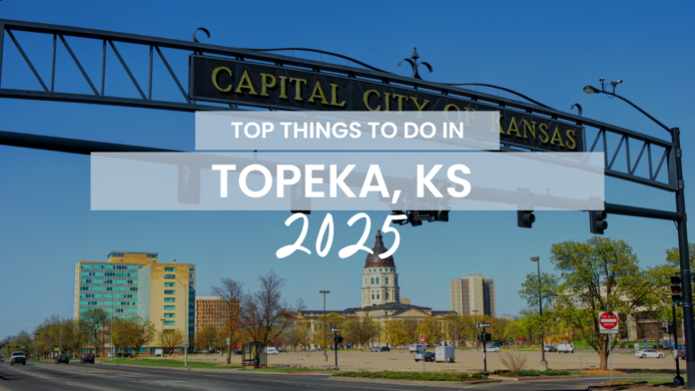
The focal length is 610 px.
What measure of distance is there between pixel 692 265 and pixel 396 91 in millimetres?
39882

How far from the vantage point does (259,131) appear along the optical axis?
51.3ft

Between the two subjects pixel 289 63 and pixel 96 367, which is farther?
pixel 96 367

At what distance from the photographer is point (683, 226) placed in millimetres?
21469

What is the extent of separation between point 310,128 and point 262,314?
5044cm

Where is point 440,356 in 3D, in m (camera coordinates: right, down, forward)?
(10.39, 17.95, 67.38)

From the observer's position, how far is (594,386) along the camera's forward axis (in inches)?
899

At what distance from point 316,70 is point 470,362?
56.0 metres

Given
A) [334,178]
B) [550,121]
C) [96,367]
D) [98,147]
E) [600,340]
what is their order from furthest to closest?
1. [96,367]
2. [600,340]
3. [550,121]
4. [334,178]
5. [98,147]

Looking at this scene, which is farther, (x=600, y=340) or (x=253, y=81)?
(x=600, y=340)

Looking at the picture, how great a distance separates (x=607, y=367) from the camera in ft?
150

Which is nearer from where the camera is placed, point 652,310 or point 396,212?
point 396,212

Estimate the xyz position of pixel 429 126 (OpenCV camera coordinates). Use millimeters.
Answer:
(2292, -1931, 16844)

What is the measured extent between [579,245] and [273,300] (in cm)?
3327

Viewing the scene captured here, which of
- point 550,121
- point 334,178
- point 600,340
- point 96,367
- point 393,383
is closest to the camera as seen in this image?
point 334,178

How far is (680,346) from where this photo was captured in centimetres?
7525

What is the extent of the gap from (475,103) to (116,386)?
24681 mm

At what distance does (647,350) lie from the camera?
78.2 meters

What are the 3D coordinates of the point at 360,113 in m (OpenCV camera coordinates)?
(0.35, -2.12, 15.59)

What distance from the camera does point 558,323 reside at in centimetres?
4141

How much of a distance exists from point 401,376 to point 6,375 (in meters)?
33.5

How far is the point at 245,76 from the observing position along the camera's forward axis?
14.3m

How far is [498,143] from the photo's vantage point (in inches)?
710
